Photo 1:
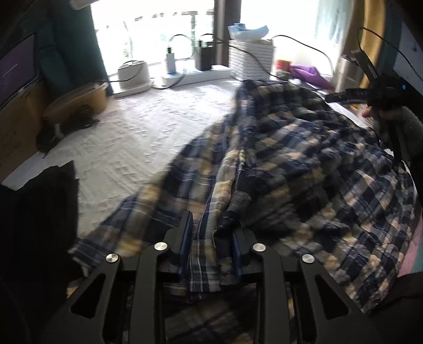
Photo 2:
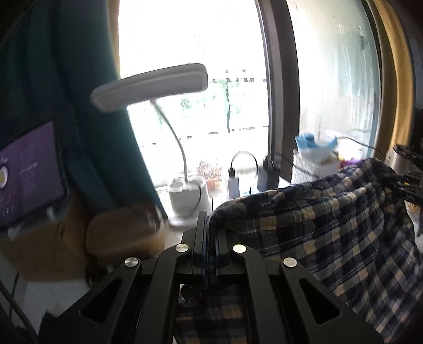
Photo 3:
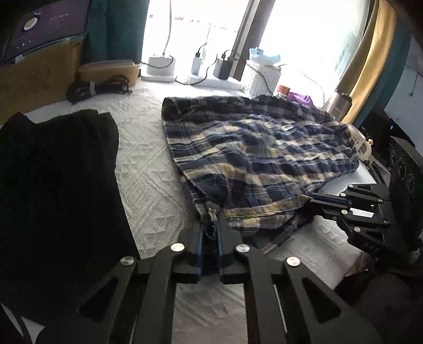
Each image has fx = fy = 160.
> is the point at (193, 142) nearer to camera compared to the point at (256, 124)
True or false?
true
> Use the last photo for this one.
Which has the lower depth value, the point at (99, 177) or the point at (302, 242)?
the point at (99, 177)
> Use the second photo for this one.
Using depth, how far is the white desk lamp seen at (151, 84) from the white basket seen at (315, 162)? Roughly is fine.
~32 centimeters
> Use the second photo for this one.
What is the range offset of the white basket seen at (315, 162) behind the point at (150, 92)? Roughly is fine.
~13 centimeters
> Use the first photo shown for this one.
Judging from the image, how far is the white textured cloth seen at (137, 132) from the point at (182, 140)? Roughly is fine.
~7 centimeters
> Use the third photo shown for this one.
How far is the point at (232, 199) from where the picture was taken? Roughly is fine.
~15 centimeters
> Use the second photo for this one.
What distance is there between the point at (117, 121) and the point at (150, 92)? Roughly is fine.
~8 centimeters
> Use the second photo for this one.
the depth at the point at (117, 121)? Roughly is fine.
~20 centimeters
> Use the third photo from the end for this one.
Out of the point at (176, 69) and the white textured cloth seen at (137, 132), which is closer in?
the white textured cloth seen at (137, 132)
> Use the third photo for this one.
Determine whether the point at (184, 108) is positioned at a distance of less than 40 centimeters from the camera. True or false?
true
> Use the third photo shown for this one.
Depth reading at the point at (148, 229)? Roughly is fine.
~12 centimeters
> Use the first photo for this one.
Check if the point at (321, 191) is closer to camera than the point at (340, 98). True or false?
true
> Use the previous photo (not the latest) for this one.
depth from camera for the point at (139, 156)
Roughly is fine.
~24 centimeters
